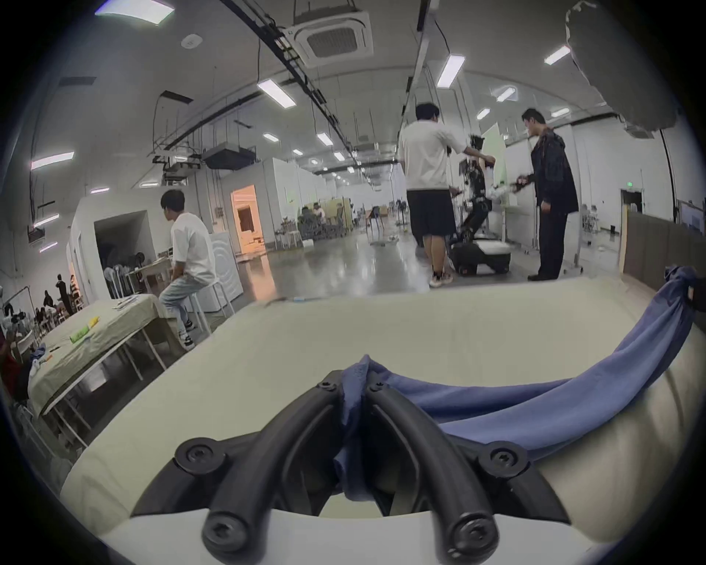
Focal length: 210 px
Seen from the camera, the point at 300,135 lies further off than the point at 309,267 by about 267 cm.
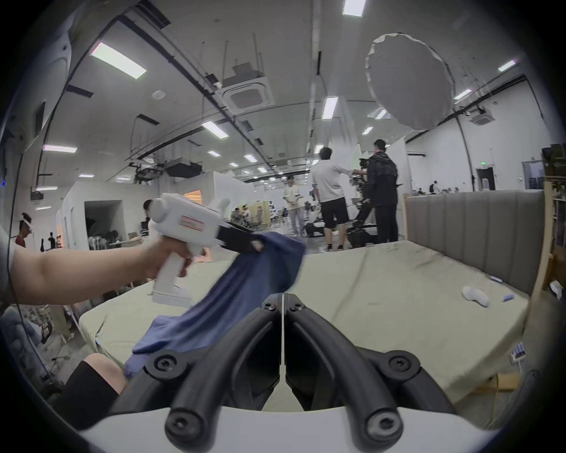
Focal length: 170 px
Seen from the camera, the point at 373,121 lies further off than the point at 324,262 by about 544 cm.
